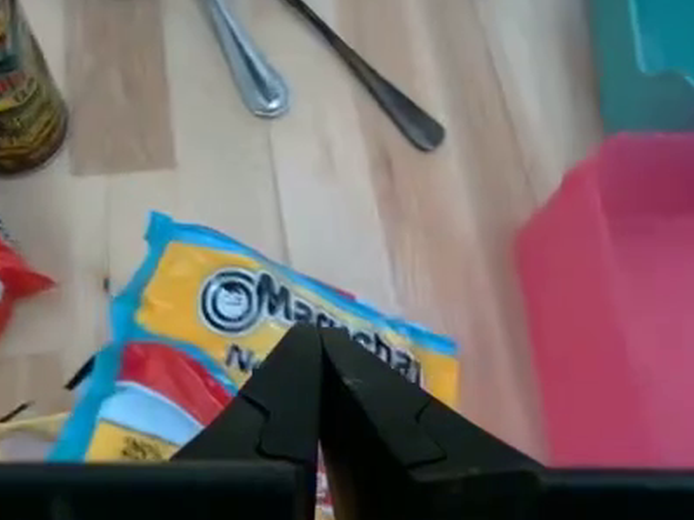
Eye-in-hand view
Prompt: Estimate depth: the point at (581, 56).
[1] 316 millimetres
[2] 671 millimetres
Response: 1

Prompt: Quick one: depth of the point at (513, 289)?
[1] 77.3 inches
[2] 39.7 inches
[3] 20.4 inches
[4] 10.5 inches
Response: 4

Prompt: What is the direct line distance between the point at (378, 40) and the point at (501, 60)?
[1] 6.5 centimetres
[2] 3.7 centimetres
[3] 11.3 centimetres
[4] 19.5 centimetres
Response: 1

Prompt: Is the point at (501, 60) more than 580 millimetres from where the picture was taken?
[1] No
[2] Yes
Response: 1

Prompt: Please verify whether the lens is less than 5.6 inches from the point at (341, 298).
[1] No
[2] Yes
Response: 1

